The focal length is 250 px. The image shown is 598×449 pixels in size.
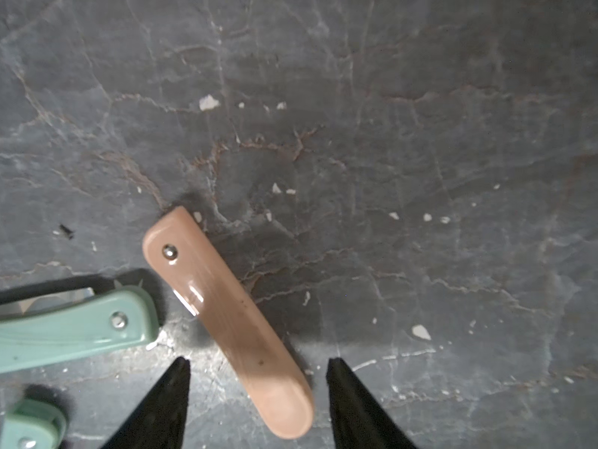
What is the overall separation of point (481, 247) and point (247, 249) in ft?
0.310

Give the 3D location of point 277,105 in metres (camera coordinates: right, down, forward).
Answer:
(-0.008, -0.039, 0.089)

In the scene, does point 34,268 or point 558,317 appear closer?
point 34,268

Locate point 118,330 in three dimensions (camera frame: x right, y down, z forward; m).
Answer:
(-0.067, 0.037, 0.084)

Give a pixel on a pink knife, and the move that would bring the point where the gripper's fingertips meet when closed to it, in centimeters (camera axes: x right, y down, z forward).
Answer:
(227, 318), offset (-1.5, -1.6, 0.1)

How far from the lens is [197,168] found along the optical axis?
3.45 inches

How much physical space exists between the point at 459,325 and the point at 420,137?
76 mm

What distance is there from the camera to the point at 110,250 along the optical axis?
86 mm

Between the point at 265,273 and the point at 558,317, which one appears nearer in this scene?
the point at 265,273

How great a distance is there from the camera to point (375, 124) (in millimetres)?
97

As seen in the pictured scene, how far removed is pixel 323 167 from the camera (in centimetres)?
9.6

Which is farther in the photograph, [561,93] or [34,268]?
[561,93]

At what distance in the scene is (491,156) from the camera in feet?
0.350

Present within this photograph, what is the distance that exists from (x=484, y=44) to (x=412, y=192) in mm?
52

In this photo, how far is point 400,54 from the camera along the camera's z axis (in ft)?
0.307

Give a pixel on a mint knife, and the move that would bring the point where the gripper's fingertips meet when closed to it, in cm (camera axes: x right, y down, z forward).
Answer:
(33, 337), offset (-8.4, -1.2, -1.5)

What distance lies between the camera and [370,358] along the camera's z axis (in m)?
0.114

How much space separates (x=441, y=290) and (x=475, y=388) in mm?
50

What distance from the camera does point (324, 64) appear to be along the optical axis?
0.090 m
